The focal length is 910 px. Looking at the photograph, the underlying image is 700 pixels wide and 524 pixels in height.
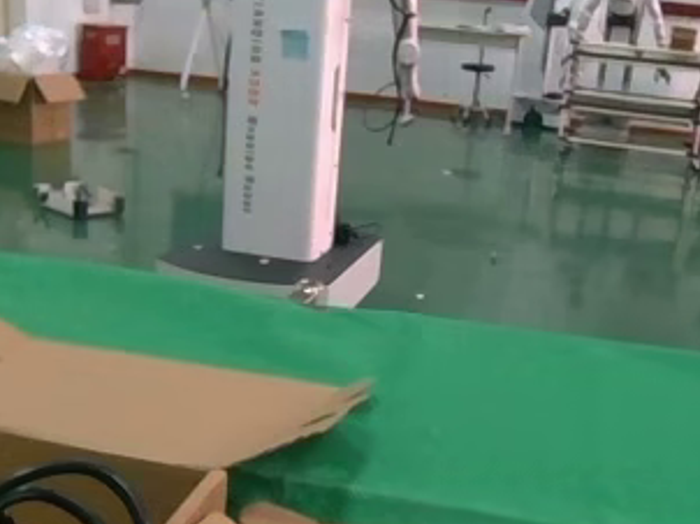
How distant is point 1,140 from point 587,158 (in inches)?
143.57

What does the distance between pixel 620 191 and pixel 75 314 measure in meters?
4.819

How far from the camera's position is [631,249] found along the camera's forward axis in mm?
4104

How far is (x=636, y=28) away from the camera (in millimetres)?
6182

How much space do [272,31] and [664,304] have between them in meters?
1.866

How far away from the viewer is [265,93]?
2609mm

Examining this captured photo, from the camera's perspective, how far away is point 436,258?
150.48 inches

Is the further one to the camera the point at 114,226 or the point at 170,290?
the point at 114,226

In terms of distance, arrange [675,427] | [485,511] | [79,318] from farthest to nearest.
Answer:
[79,318]
[675,427]
[485,511]

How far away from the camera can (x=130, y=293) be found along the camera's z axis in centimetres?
82.2

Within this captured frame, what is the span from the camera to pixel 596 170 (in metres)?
5.710

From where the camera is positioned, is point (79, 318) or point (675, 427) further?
point (79, 318)

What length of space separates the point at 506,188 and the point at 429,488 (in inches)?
185.65

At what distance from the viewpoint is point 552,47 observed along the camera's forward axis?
650.4 cm

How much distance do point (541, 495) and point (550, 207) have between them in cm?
439.4

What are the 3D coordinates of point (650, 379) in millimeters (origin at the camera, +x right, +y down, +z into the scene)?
(235, 92, 694)

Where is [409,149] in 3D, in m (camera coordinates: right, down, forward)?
(0.388, -0.722, 5.877)

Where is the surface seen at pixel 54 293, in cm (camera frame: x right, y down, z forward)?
(-25.5, 2.8, 81.2)

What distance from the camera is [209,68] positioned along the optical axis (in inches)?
289.24

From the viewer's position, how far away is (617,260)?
12.902ft

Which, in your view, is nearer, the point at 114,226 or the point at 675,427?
the point at 675,427

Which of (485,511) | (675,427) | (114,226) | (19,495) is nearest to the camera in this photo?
(19,495)

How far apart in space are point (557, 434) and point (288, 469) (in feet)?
0.615
